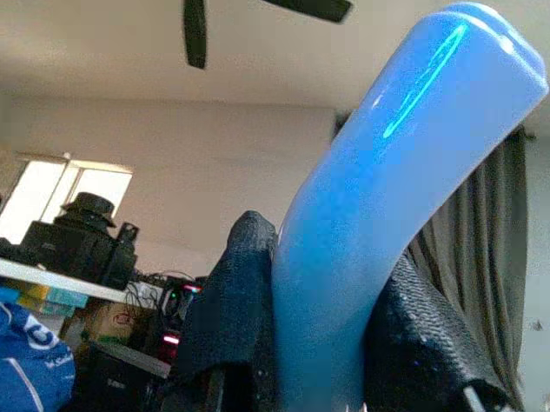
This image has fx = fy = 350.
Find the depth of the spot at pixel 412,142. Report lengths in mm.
60
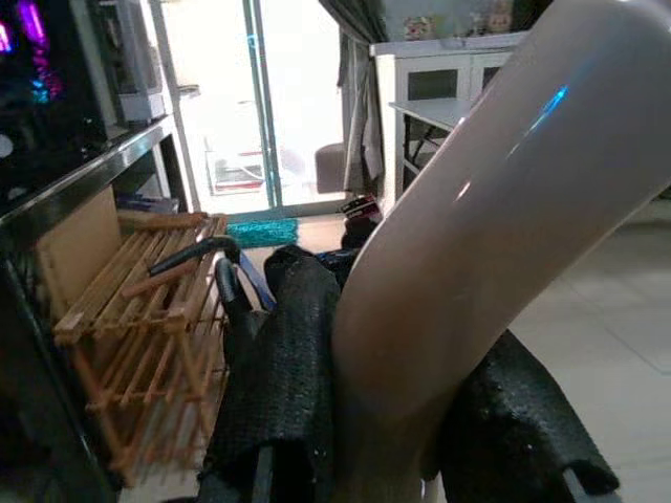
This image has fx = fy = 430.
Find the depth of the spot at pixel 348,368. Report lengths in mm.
63
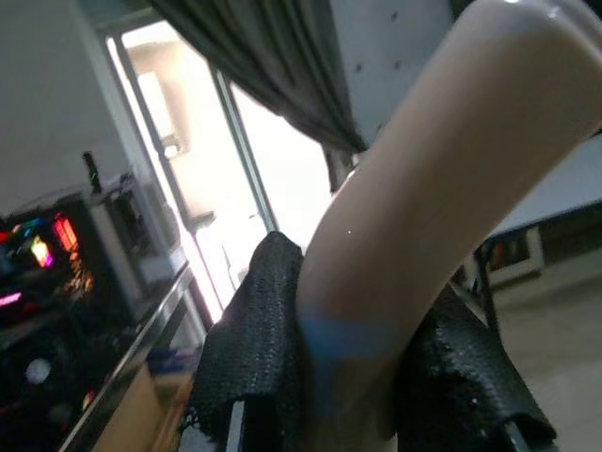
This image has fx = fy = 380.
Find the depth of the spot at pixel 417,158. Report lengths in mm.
57
